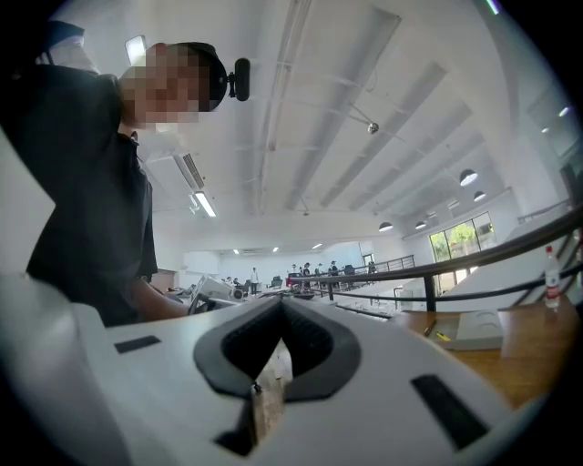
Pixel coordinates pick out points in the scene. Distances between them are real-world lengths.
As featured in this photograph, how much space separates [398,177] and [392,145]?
4.729ft

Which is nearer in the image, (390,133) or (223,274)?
(390,133)

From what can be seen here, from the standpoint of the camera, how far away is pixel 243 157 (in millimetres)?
2962

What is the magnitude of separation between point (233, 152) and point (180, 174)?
1.27 m

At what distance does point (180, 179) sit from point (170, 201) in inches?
61.64

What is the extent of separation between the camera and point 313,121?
2.33 m

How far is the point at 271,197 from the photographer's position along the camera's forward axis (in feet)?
16.15

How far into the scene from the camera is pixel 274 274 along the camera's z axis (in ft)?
19.76

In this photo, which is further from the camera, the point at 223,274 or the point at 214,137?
the point at 223,274

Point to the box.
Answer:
(483, 329)

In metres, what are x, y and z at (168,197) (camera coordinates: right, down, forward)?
(-3.373, -1.091, 3.152)

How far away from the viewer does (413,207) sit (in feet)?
17.28

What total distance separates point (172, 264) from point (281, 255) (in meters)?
4.40

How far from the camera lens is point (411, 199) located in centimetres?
487.3

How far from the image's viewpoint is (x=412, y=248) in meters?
5.95

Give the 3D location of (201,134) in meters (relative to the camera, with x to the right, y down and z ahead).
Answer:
(-1.681, -2.019, 2.126)

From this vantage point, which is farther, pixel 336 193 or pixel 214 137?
pixel 336 193

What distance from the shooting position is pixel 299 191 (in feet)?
15.12
